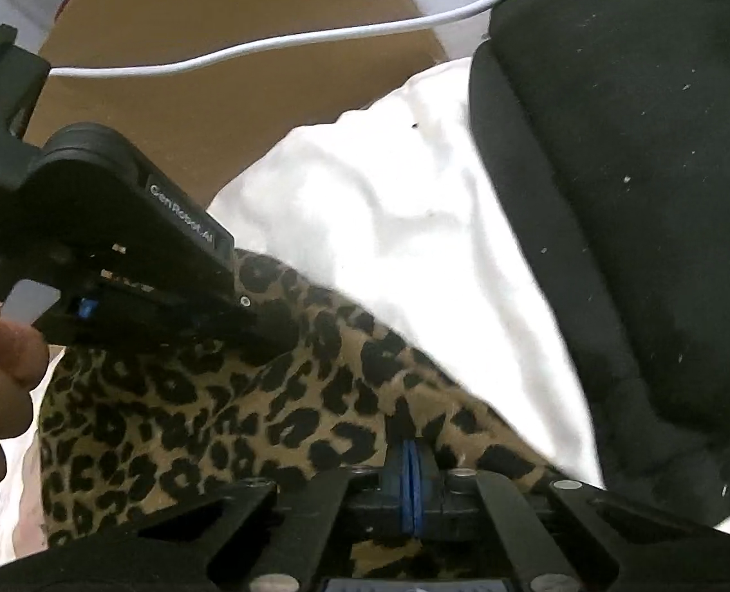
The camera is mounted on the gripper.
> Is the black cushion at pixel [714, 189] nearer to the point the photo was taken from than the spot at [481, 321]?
Yes
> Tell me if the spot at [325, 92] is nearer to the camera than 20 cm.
No
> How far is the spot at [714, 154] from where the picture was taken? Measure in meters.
About 0.106 m
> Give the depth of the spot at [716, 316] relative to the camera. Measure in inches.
About 3.7 in
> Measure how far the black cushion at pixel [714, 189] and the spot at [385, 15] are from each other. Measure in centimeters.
About 24.5 cm
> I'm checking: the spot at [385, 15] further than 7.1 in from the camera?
Yes
